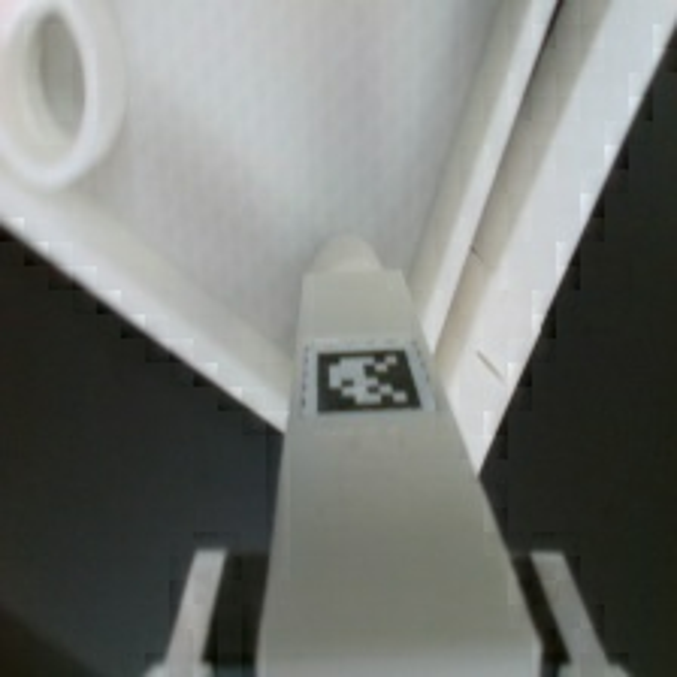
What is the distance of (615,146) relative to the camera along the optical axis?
0.514ft

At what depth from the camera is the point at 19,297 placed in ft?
0.573

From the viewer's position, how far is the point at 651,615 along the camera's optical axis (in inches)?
9.04

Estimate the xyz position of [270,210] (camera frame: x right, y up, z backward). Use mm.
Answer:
(-27, 26, -177)

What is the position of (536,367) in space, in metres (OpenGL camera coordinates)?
(0.081, -0.008, -0.200)

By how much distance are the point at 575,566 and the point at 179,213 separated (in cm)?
19.2

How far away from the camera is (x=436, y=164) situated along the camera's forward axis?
180 millimetres

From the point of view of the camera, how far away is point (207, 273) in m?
0.178

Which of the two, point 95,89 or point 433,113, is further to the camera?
point 433,113

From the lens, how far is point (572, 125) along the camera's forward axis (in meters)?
0.155

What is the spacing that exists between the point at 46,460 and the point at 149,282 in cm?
7.3

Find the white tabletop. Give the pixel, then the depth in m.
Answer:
(273,167), 0.175 m

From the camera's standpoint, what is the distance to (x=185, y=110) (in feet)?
0.551

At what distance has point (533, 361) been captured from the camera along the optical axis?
0.654ft

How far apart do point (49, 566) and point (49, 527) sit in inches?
0.40

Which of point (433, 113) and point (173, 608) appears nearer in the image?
point (433, 113)
